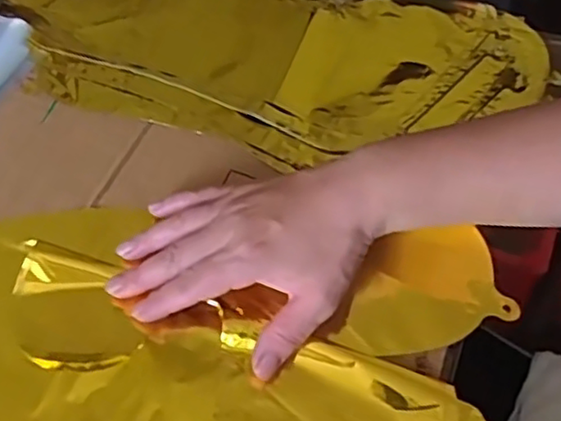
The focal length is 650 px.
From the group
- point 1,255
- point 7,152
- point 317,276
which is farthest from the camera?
point 7,152

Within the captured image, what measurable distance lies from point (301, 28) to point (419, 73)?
109 mm

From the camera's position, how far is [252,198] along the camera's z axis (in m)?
0.393

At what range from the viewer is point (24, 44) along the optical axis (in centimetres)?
53.6

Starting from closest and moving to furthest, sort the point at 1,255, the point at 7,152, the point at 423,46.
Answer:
the point at 1,255
the point at 7,152
the point at 423,46

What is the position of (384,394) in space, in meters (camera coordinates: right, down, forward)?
(0.058, 0.101, 0.390)

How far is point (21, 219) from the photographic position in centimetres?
44.3

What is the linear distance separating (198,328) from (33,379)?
9.8 centimetres

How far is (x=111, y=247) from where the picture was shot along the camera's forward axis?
1.415ft

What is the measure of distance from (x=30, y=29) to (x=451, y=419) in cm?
44.0

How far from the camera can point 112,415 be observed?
1.223 ft

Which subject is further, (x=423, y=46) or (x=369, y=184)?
(x=423, y=46)

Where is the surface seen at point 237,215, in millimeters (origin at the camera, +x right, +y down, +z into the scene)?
(-25, 1, 387)

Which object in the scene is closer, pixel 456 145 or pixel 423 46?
pixel 456 145

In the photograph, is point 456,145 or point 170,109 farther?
point 170,109

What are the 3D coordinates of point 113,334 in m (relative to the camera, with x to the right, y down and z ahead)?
(-0.101, 0.073, 0.402)

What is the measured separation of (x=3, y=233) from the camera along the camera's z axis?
1.431ft

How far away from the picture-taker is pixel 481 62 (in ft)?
1.755

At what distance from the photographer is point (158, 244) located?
413mm

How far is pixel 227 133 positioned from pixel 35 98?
0.531ft

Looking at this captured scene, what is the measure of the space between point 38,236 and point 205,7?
267 millimetres

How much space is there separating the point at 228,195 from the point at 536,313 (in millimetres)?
536

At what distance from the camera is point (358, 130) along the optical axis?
49.0 cm
